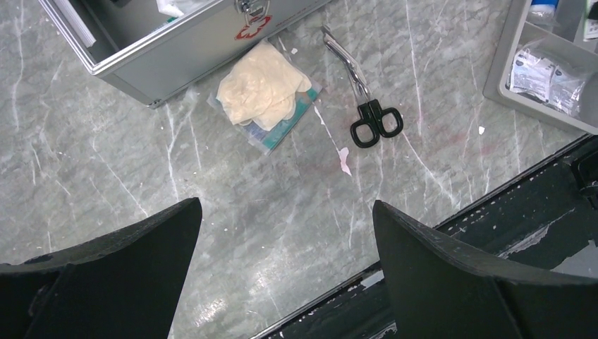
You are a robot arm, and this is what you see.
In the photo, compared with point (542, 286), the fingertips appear higher.
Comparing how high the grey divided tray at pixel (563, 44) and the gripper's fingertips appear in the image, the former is higher.
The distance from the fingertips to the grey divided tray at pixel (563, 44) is 411 millimetres.
